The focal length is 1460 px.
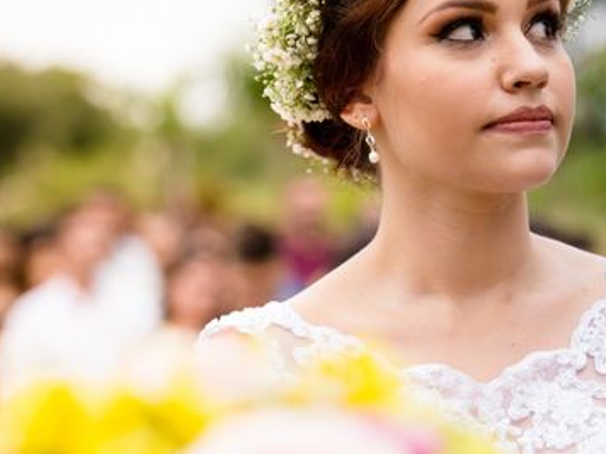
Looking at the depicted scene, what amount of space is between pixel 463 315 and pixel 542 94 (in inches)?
18.5

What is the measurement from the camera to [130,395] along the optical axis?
1421 mm

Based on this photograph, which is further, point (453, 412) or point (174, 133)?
point (174, 133)

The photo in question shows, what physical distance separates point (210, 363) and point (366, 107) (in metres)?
1.29

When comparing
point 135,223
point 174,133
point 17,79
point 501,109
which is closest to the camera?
point 501,109

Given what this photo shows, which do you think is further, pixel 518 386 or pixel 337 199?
pixel 337 199

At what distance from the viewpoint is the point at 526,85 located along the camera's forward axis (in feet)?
8.21

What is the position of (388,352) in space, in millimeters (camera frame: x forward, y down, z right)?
(2629, 226, 154)

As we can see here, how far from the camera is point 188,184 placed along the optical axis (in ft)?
93.6

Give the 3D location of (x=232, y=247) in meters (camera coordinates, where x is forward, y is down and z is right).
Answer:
(7.72, 0.11, -0.37)

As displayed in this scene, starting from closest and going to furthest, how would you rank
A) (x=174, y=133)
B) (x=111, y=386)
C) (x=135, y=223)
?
(x=111, y=386)
(x=135, y=223)
(x=174, y=133)

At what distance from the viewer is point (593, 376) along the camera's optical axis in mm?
2700

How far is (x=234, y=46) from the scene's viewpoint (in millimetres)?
23488

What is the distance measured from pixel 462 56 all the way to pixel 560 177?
2241 cm

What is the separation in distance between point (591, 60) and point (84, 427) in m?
13.7

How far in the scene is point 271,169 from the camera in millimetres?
36126

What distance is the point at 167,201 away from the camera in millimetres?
29250

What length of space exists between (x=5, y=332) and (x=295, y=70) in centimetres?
524

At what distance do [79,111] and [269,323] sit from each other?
2016 inches

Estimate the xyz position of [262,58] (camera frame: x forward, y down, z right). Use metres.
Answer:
(3.12, -0.36, -0.09)

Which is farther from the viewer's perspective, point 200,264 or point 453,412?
point 200,264

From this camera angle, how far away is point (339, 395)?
4.88 feet

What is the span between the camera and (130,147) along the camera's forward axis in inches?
1871
